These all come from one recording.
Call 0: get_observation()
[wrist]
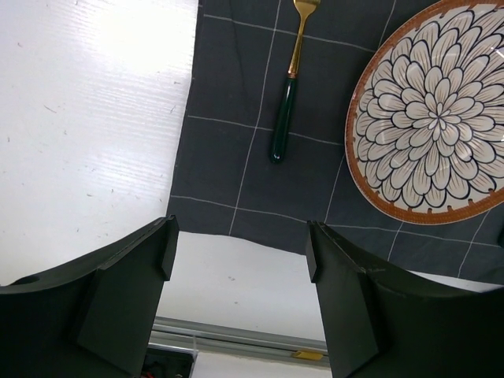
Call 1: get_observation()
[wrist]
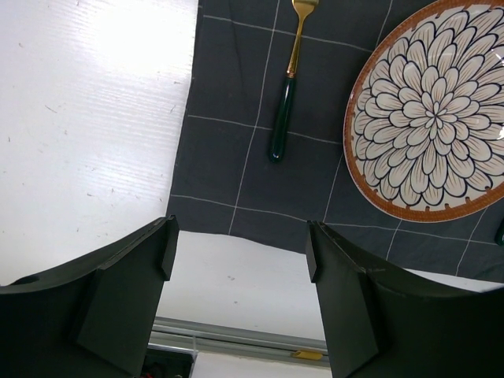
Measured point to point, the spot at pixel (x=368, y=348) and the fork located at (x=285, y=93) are 10.0 inches apart.
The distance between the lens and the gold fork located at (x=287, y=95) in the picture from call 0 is 11.4 inches.
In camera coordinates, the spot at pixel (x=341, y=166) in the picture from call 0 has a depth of 12.6 inches.
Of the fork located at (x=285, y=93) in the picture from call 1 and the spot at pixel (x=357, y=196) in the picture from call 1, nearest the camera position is the fork located at (x=285, y=93) in the picture from call 1.
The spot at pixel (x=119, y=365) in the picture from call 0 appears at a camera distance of 3.7 inches.
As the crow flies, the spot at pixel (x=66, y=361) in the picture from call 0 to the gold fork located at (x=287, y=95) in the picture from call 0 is 10.4 inches.
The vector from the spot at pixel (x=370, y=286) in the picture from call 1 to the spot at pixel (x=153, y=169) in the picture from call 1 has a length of 11.2 inches.
